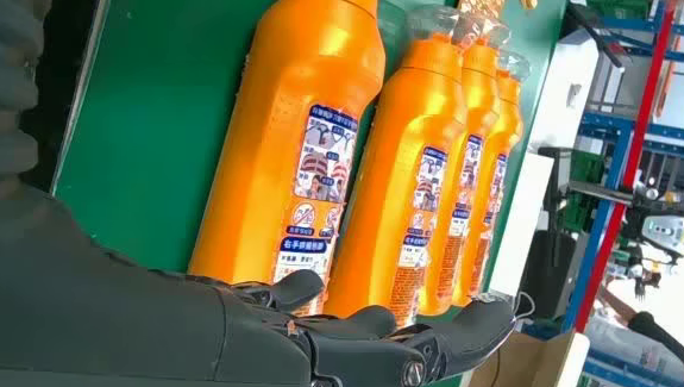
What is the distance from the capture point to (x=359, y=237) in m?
0.400

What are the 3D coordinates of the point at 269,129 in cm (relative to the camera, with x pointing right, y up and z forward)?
(-3.6, 3.3, 26.5)

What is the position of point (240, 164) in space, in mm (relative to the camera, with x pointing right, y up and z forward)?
(-51, 15, 270)

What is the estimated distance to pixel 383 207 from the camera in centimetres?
39.4

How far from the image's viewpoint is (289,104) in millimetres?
265

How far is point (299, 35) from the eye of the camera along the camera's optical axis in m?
0.259

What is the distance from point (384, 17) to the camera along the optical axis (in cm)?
39.9

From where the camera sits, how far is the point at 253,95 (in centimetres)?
26.9

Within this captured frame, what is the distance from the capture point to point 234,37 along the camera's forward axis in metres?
0.276

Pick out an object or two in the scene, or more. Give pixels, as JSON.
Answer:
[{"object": "printed paper-like label", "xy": [322, 163]}]

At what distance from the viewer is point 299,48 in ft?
0.850
